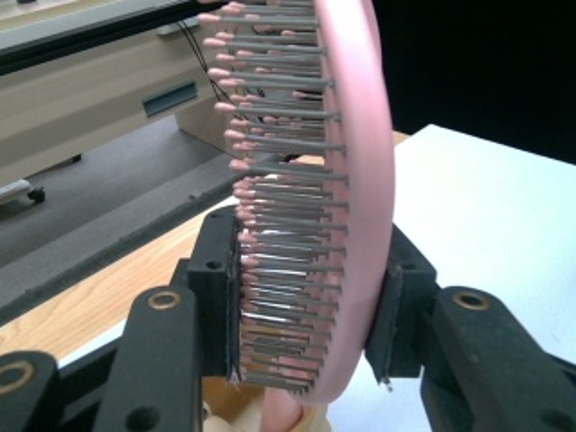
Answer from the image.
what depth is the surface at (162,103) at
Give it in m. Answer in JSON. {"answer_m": 1.35}
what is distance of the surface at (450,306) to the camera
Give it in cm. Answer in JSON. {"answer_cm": 7}
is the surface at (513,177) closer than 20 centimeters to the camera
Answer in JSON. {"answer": false}
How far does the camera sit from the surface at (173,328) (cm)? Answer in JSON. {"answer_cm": 6}
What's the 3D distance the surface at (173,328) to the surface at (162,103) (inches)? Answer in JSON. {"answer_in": 56}
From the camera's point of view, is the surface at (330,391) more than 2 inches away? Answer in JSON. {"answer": true}
